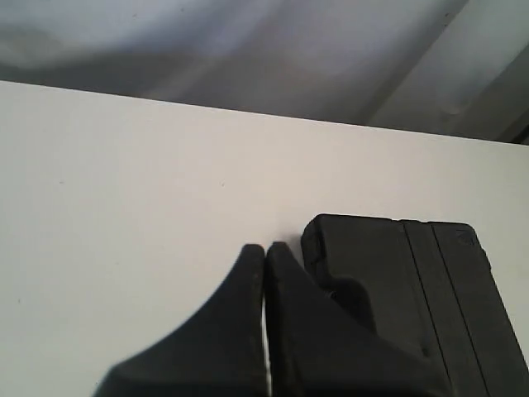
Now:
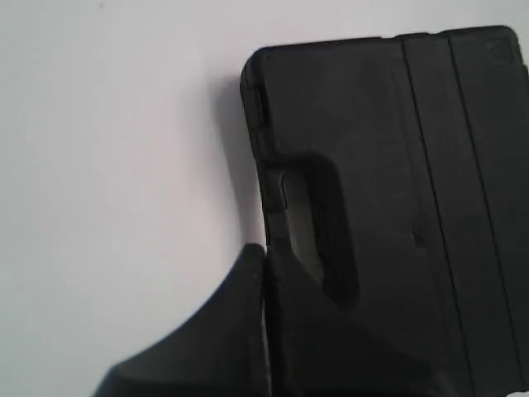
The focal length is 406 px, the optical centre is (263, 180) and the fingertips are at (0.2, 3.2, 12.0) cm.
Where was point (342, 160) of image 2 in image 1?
[370, 287]
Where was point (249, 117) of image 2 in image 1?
[307, 258]
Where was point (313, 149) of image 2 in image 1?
[352, 277]
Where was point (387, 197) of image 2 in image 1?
[400, 315]
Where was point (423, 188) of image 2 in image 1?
[424, 314]
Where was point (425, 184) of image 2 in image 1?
[425, 312]
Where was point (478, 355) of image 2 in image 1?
out of view
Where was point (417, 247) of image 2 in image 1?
[424, 354]
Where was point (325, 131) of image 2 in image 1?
[359, 267]
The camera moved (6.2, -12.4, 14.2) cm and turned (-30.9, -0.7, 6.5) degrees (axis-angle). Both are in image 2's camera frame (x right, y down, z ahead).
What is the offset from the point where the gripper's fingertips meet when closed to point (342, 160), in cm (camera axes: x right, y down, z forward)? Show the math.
In image 1: (370, 287)
Lens distortion: small
Without the rotation = (370, 287) rotated by (30.9, 0.7, -6.5) degrees = (376, 49)
Shift in y = 49 - 160 = -111 px
Pixels from centre = 49 - 180 = -131 px
Depth = (focal length × move down - pixels from centre × move ahead) / shift = (406 × (-12.4) - (-131) × 14.2) / (-111) = (-5034.4 - (-1860.2)) / (-111) = -3174.2 / (-111) = 28.6 cm
Right of the camera = (x - centre x) × depth / focal length = (342 - 263) × 28.6 / 406 = 5.6 cm
Down from the camera = (y - centre y) × depth / focal length = (160 - 180) × 28.6 / 406 = -1.4 cm
From the fingertips = (right, down, depth) - fingertips = (5.6, -1.4, 28.6) - (0.2, 3.2, 12.0) = (5.4, -4.6, 16.6) cm
Between the fingers? no
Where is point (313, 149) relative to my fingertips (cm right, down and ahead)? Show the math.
In image 1: (352, 277)
Lens distortion: small
Without the rotation = (352, 277) rotated by (30.9, 0.7, -6.5) degrees = (358, 41)
Shift in y = 41 - 149 = -108 px
Pixels from centre = 41 - 180 = -139 px
Depth = (focal length × move down - pixels from centre × move ahead) / shift = (406 × (-12.4) - (-139) × 14.2) / (-108) = (-5034.4 - (-1973.8)) / (-108) = -3060.6 / (-108) = 28.3 cm
Right of the camera = (x - centre x) × depth / focal length = (313 - 263) × 28.3 / 406 = 3.5 cm
Down from the camera = (y - centre y) × depth / focal length = (149 - 180) × 28.3 / 406 = -2.2 cm
From the fingertips = (right, down, depth) - fingertips = (3.5, -2.2, 28.3) - (0.2, 3.2, 12.0) = (3.3, -5.4, 16.3) cm
Between the fingers? no
